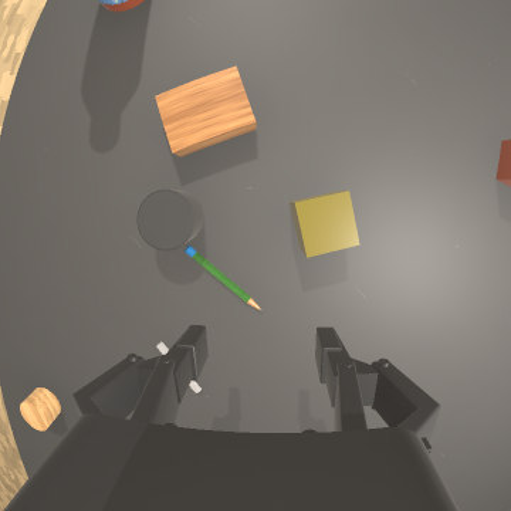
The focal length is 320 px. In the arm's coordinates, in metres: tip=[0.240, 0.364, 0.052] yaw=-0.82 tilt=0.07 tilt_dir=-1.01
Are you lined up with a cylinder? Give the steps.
Cylinder: pixel (40, 409)
Going straight down, the gripper lands at: (259, 280)
Gap right in the image ≈ -0.257 m
Gap up in the image ≈ -0.147 m
Image right, in the arm's axes = (cos(yaw), sin(yaw)) = (cos(-0.82), sin(-0.82)) = (0.682, -0.731)
Image up, in the arm's axes = (-sin(yaw), cos(yaw)) = (0.731, 0.682)
Move = gap right × image right + gap up × image up = -0.257 × (0.682, -0.731) + (-0.147) × (0.731, 0.682) = (-0.283, 0.088) m
New position = tip + move = (0.240, 0.364) + (-0.283, 0.088) = (-0.043, 0.452) m
Length of the move = √((-0.283)² + 0.088²) = 0.296 m
Lined up (within 0.02 m)? 0.296 ≥ 0.02, so no
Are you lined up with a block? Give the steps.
Block: pixel (324, 223)
Going straight down, the gripper lands at: (259, 280)
Gap right in the image ≈ 0.048 m
Gap up in the image ≈ 0.054 m
Image right, in the arm's axes = (cos(yaw), sin(yaw)) = (cos(-0.82), sin(-0.82)) = (0.682, -0.731)
Image up, in the arm's axes = (-sin(yaw), cos(yaw)) = (0.731, 0.682)
Move = gap right × image right + gap up × image up = 0.048 × (0.682, -0.731) + 0.054 × (0.731, 0.682) = (0.072, 0.002) m
New position = tip + move = (0.240, 0.364) + (0.072, 0.002) = (0.312, 0.366) m
Length of the move = √(0.072² + 0.002²) = 0.072 m
Lined up (within 0.02 m)? 0.072 ≥ 0.02, so no
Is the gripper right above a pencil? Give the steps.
Pencil: pixel (220, 277)
Going straight down, the gripper lands at: (259, 280)
Gap right in the image ≈ -0.033 m
Gap up in the image ≈ 0.005 m
Image right, in the arm's axes = (cos(yaw), sin(yaw)) = (cos(-0.82), sin(-0.82)) = (0.682, -0.731)
Image up, in the arm's axes = (-sin(yaw), cos(yaw)) = (0.731, 0.682)
Move = gap right × image right + gap up × image up = -0.033 × (0.682, -0.731) + 0.005 × (0.731, 0.682) = (-0.019, 0.028) m
New position = tip + move = (0.240, 0.364) + (-0.019, 0.028) = (0.221, 0.392) m
Length of the move = √((-0.019)² + 0.028²) = 0.034 m
Lined up (within 0.02 m)? 0.034 ≥ 0.02, so no
